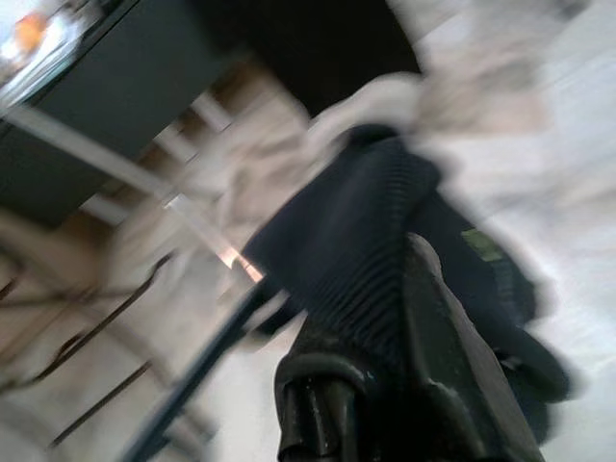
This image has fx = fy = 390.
Q1. Let me know the depth of the spot at (405, 285). Give it in cm.
A1. 6.1

Q2. Taking depth into account, what's the distance between the spot at (495, 162) and the spot at (405, 285) in cm?
A2. 94.4

Q3. Is the spot at (495, 162) more than 55 cm from where the picture was taken?
A3. yes

Q4. How much distance separates the camera from the spot at (438, 283) in cm?
A4. 6.4

Q5. Of the two, the spot at (526, 218) and the spot at (508, 48), which is closest to the camera?
A5. spot at (526, 218)

Q6. how far between the spot at (508, 48) and the spot at (438, 283)
Give it in cm.
A6. 117.5

